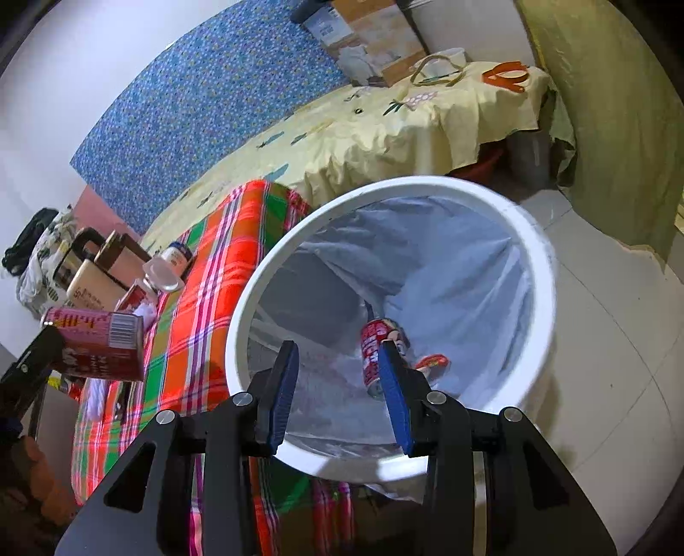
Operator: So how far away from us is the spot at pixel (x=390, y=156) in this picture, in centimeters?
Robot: approximately 54.3 cm
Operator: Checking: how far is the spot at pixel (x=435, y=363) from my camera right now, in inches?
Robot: approximately 9.6 in
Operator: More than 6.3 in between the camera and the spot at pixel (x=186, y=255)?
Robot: yes
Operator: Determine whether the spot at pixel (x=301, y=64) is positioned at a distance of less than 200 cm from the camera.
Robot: yes
